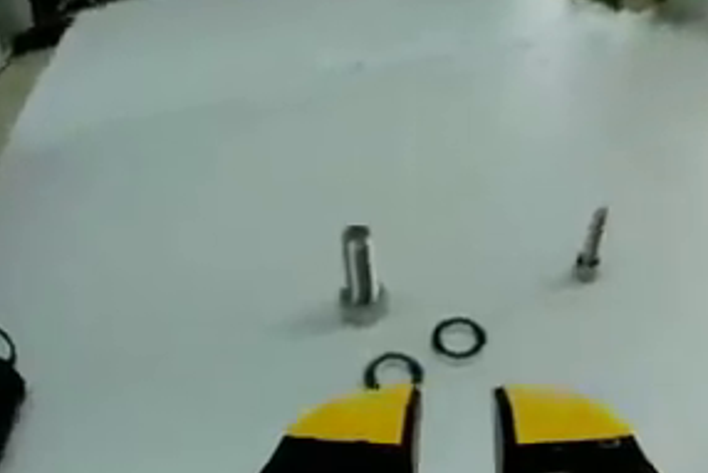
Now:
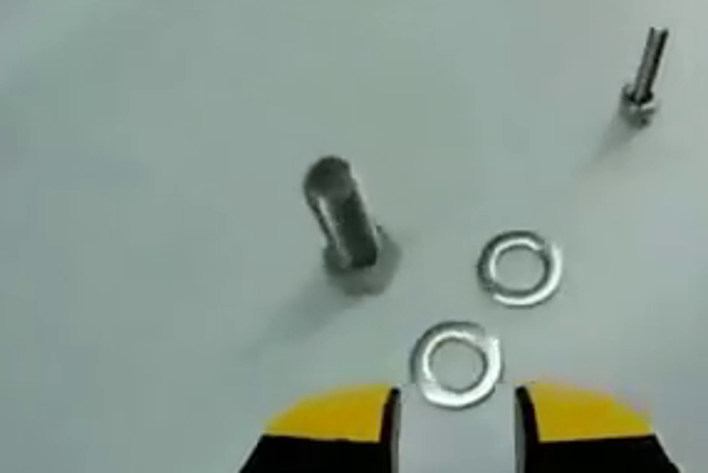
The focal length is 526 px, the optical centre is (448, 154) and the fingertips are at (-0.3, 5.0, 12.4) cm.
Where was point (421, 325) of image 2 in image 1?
[383, 351]
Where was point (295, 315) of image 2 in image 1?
[304, 321]
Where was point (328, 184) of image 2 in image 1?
[357, 241]
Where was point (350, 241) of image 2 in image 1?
[360, 286]
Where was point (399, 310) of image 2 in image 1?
[375, 340]
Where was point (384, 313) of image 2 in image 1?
[364, 339]
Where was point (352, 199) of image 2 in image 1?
[365, 250]
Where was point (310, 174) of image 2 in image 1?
[347, 231]
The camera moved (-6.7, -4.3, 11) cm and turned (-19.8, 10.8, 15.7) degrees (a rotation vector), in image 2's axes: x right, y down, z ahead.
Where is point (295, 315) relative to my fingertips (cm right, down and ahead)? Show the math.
In image 1: (304, 321)
Lens distortion: noticeable, but triangulation still works here
With the camera's turn undone = (304, 321) rotated by (19.8, -10.8, -15.7) degrees = (231, 186)
Shift in y = 186 - 315 = -129 px
Pixels from centre = 186 - 154 = 32 px
Depth = (focal length * move down - pixels from centre * move ahead) / shift = (526 * (-4.3) - 32 * 11) / (-129) = (-2261.8 - 352) / (-129) = -2613.8 / (-129) = 20.3 cm
Right of the camera ≈ -6.3 cm
Down from the camera ≈ 6.6 cm
Offset = (right, down, depth) - fingertips = (-6.3, 6.6, 20.3) - (-0.3, 5.0, 12.4) = (-6.0, 1.6, 7.9) cm
Between the fingers? no
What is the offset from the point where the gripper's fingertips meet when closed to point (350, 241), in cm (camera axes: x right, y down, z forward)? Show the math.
In image 1: (360, 286)
Lens distortion: small
With the camera's turn undone = (360, 286) rotated by (19.8, -10.8, -15.7) degrees = (274, 138)
Shift in y = 138 - 241 = -103 px
Pixels from centre = 138 - 154 = -16 px
Depth = (focal length * move down - pixels from centre * move ahead) / shift = (526 * (-4.3) - (-16) * 11) / (-103) = (-2261.8 - (-176)) / (-103) = -2085.8 / (-103) = 20.3 cm
Right of the camera = (x - centre x) * depth / focal length = (350 - 448) * 20.3 / 526 = -3.8 cm
Down from the camera = (y - centre y) * depth / focal length = (241 - 154) * 20.3 / 526 = 3.4 cm
Offset = (right, down, depth) - fingertips = (-3.8, 3.4, 20.3) - (-0.3, 5.0, 12.4) = (-3.5, -1.6, 7.9) cm
Between the fingers? no
